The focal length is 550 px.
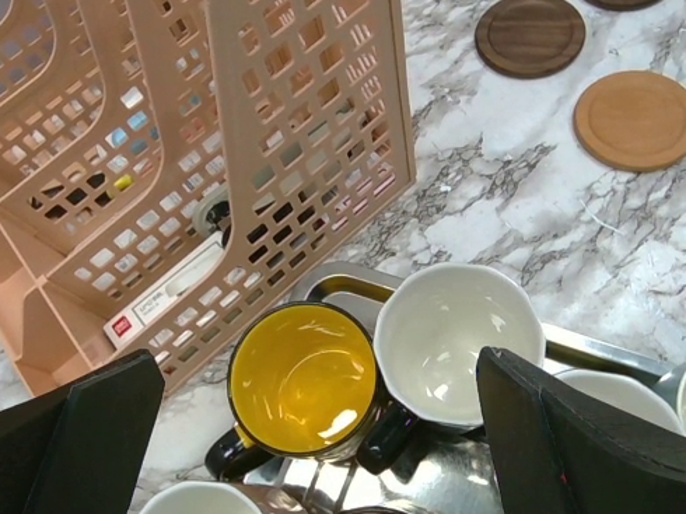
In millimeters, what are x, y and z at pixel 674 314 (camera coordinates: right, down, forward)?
(224, 39, 366)

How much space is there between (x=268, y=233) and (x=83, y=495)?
256mm

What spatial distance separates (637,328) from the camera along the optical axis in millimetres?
366

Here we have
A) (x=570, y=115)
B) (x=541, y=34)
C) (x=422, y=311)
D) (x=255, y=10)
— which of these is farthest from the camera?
(x=541, y=34)

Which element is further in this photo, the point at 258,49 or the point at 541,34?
the point at 541,34

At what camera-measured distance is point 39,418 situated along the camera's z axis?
93 millimetres

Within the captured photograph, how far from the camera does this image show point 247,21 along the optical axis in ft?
0.768

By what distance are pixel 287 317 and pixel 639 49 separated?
367 mm

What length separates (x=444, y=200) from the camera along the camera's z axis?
16.94 inches

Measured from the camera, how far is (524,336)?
0.272 metres

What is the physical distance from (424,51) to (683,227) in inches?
10.09

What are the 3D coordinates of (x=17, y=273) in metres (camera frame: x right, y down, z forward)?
(-0.259, 0.013, 0.434)

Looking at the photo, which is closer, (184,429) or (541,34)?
(184,429)

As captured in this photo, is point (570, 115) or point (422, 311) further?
point (570, 115)

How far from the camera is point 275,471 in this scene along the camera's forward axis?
0.367 metres

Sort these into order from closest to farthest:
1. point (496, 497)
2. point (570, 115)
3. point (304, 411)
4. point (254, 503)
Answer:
point (254, 503) < point (496, 497) < point (304, 411) < point (570, 115)

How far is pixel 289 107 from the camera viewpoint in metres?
0.285

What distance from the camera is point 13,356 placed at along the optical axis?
1.281ft

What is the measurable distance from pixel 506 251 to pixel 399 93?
0.143 meters

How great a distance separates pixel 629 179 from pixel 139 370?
39.3cm

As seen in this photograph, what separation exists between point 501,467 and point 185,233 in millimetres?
341

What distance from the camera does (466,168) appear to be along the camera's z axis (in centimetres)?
43.9

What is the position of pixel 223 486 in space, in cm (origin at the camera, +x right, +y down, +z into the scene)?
(-5.8, 11.1, 25.8)
